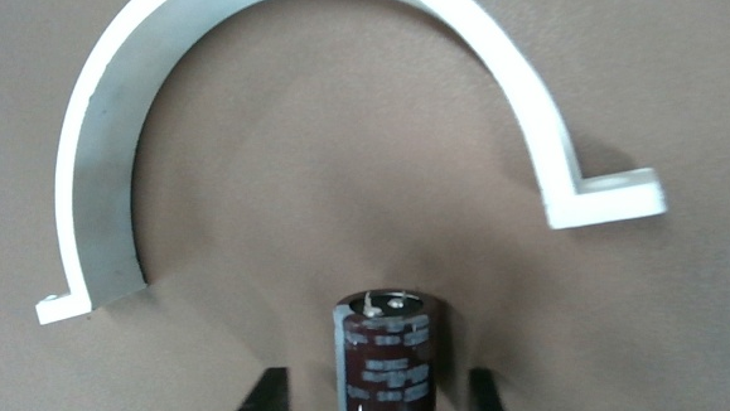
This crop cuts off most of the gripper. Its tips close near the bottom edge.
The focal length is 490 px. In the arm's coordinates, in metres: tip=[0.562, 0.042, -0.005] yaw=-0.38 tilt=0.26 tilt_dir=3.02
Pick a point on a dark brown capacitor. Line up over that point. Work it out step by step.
Dark brown capacitor: at (387, 377)
Going straight down, the gripper lands at: (376, 409)
Error right in the picture ≈ 0.013 m
Error up in the picture ≈ 0.025 m
Picture right, in the arm's axes = (cos(yaw), sin(yaw)) = (cos(-0.38), sin(-0.38)) = (0.929, -0.371)
Picture up, in the arm's axes = (-sin(yaw), cos(yaw)) = (0.371, 0.929)
Move = error right * picture right + error up * picture up = 0.013 * (0.929, -0.371) + 0.025 * (0.371, 0.929) = (0.021, 0.018) m
Goal = tip + move = (0.562, 0.042) + (0.021, 0.018) = (0.583, 0.060) m
Distance to move = sqrt(0.021^2 + 0.018^2) = 0.028 m
Lined up before moving (within 0.02 m)? 0.028 >= 0.02, so no
